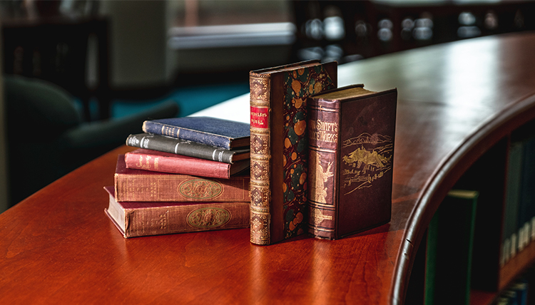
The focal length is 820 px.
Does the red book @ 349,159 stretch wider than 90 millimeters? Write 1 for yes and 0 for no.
1
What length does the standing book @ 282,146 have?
I'd say 233 millimeters.
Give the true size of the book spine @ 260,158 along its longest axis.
close to 217 millimeters
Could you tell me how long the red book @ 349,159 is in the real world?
I'd put the red book @ 349,159 at 201 millimeters.
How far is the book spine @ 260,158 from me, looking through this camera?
The camera is 1051 millimeters from the book spine @ 260,158.
